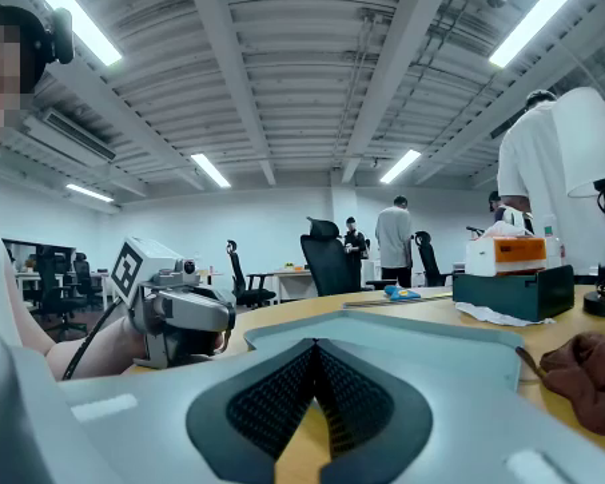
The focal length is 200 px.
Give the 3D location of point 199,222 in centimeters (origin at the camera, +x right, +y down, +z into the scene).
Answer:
(-227.1, -42.3, 422.5)

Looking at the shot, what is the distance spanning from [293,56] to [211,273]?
3.52 meters

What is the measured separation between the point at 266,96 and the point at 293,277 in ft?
10.68

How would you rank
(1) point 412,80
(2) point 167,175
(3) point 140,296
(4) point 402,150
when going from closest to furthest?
(3) point 140,296
(1) point 412,80
(4) point 402,150
(2) point 167,175

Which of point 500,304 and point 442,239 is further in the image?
point 442,239

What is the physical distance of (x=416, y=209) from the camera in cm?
438.1

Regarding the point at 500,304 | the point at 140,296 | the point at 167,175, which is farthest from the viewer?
the point at 167,175

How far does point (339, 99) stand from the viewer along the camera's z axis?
7.778 feet

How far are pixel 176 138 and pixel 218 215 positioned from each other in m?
1.82

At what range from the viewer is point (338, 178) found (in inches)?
175.51

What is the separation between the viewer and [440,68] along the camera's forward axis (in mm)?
1643

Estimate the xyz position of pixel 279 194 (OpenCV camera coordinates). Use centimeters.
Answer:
(-50.8, -104.8, 439.6)

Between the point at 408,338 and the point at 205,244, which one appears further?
the point at 205,244

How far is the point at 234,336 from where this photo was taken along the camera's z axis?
0.34 metres

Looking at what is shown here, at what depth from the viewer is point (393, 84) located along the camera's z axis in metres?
1.74

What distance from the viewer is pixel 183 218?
13.848 ft

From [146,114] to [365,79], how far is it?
9.802 ft

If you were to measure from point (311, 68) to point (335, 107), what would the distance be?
2.507ft

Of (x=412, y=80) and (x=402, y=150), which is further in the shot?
(x=402, y=150)

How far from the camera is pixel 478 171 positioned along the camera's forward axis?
4034 mm

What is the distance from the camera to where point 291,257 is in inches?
166.14

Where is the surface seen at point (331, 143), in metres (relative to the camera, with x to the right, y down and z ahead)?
(0.518, -1.788, 3.428)

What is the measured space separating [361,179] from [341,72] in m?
2.79
